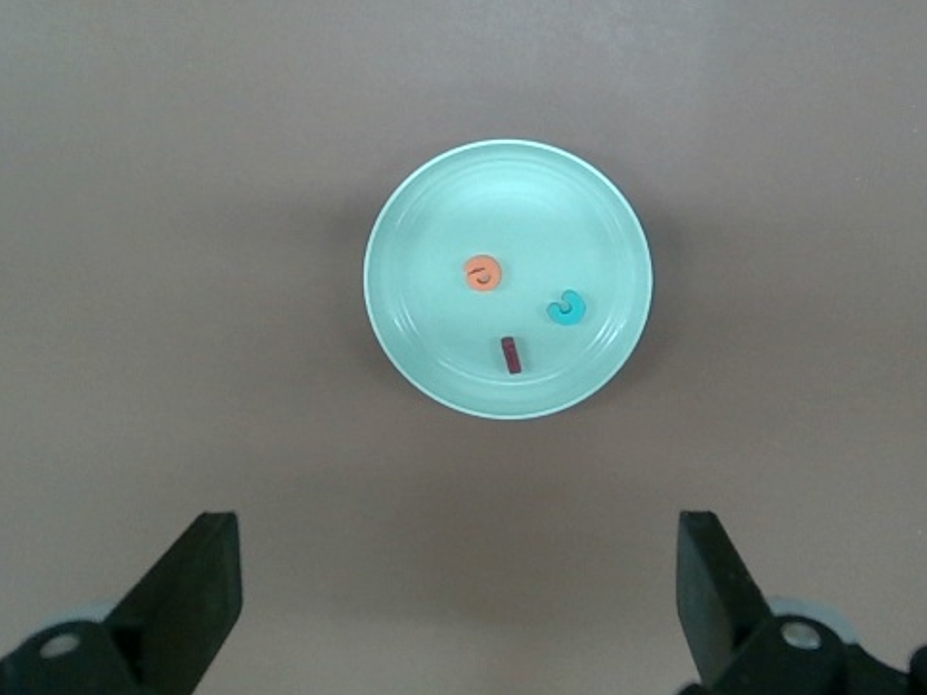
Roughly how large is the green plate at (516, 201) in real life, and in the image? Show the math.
Real span ≈ 19.7 cm
Edge pixels: (364, 279), (652, 279)
Apparent span = 652 − 364 = 288 px
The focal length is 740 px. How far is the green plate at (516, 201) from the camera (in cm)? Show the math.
Depth = focal length × real span / apparent span = 740 × 19.7 / 288 = 50.6 cm
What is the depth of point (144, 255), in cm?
53.9
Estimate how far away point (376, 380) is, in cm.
55.2
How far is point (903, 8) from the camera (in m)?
0.489
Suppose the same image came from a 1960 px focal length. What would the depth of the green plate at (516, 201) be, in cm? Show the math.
Depth = focal length × real span / apparent span = 1960 × 19.7 / 288 = 134.1 cm
